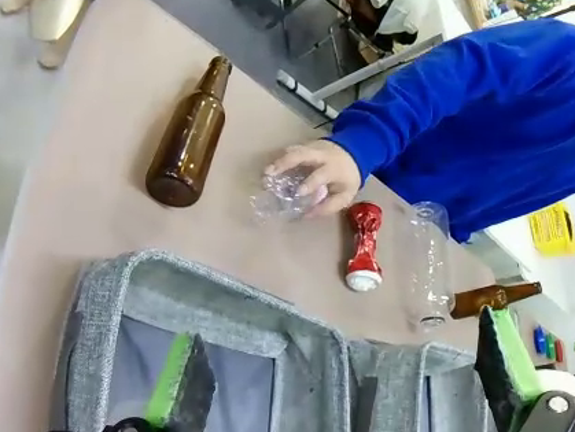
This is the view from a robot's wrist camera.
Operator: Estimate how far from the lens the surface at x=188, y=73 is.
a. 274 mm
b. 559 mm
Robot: b
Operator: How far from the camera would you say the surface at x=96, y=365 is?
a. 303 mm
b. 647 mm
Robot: a
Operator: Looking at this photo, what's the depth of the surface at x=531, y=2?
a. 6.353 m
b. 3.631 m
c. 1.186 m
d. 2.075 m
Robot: b
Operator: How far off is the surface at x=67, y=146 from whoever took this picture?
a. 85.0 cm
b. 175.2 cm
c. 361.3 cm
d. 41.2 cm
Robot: d
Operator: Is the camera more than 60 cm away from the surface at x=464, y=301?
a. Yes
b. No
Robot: a
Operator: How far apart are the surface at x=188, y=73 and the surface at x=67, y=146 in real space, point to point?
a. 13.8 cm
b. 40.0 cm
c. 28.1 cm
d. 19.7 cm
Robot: d
